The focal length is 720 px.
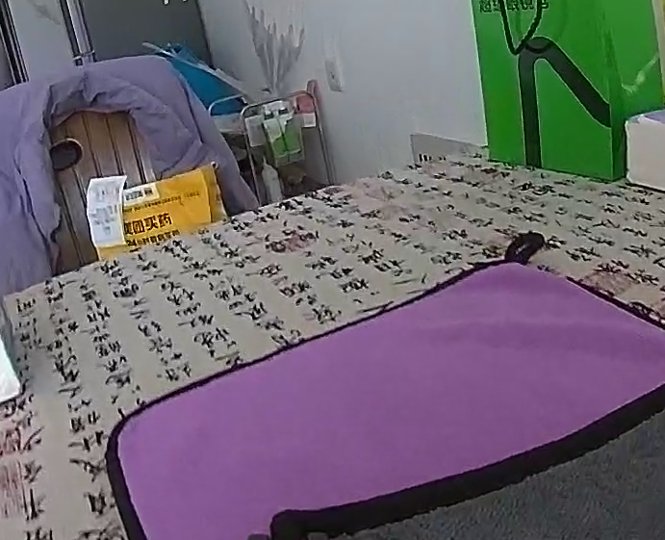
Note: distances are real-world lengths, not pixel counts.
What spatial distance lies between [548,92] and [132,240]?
20.49 inches

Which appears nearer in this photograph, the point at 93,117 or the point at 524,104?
the point at 524,104

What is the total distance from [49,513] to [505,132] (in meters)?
0.59

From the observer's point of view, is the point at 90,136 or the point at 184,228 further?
the point at 90,136

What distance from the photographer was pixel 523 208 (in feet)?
1.96

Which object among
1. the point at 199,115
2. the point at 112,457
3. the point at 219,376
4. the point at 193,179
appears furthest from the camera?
the point at 199,115

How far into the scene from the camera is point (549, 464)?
0.600 feet

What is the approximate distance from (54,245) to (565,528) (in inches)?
38.47

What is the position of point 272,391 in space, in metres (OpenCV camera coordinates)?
(-0.032, 0.064, 0.378)

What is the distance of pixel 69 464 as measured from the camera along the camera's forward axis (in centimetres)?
35.1

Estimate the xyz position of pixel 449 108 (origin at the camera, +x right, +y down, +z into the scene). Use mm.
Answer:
(261, -362, 1562)

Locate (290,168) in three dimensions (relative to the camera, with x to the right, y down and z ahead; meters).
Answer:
(-0.131, -0.322, 2.267)

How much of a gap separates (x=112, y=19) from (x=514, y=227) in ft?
9.16

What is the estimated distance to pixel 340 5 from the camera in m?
1.87

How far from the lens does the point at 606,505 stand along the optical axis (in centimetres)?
17.5

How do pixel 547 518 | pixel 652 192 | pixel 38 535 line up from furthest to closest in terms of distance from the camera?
pixel 652 192 > pixel 38 535 > pixel 547 518

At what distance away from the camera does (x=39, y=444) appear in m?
0.37

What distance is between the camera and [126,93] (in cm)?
101.4

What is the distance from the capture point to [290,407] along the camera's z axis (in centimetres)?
35.8

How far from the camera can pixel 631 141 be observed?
0.60 metres

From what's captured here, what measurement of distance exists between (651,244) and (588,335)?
0.502ft

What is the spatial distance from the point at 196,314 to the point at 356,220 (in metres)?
0.19
